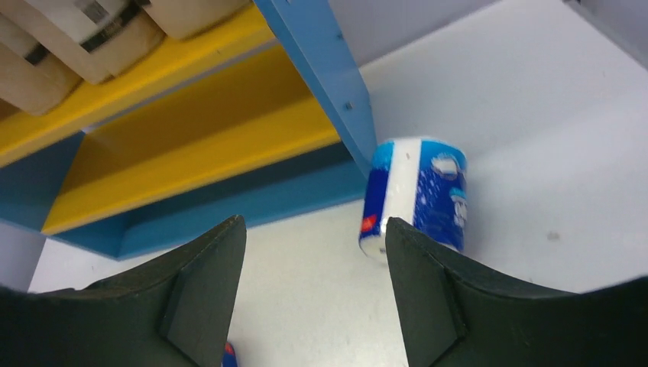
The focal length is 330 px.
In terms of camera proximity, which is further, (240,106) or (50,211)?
(50,211)

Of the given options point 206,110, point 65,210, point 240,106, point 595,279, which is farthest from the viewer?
point 65,210

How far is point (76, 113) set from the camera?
31.1 cm

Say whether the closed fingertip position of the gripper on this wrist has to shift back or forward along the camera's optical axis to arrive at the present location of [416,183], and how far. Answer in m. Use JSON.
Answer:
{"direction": "forward", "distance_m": 0.163}

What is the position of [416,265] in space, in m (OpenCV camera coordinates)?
(0.030, 0.026, 0.104)

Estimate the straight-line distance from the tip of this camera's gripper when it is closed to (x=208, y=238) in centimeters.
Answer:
5.1

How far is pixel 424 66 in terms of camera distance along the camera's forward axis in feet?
1.732

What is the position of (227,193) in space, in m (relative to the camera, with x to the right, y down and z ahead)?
(-0.160, 0.018, 0.564)

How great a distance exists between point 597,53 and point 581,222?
23.5 cm

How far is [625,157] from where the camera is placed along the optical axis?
1.124 ft

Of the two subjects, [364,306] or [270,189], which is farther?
[270,189]

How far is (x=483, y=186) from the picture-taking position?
1.286 ft

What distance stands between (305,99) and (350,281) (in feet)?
0.735

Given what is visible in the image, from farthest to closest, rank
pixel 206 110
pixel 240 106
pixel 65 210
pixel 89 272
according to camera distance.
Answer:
pixel 89 272 > pixel 65 210 > pixel 206 110 > pixel 240 106

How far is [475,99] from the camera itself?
45.6 centimetres

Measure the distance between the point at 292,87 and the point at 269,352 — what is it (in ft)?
1.064

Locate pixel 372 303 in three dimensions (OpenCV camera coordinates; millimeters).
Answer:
(58, 139, 379)

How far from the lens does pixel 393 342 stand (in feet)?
1.147

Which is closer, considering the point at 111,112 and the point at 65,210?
the point at 111,112

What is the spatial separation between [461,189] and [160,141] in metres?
0.410

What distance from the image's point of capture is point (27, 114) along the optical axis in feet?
1.224

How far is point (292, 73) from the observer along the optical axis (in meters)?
0.421

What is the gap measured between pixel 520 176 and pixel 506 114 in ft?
0.309

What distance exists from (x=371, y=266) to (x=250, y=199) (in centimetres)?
23.4

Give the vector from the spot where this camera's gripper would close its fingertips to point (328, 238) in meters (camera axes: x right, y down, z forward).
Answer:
(0.012, 0.057, 0.297)

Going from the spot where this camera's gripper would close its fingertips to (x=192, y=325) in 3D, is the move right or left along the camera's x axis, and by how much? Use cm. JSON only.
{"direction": "left", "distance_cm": 3.2}

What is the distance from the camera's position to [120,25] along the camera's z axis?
0.275 metres
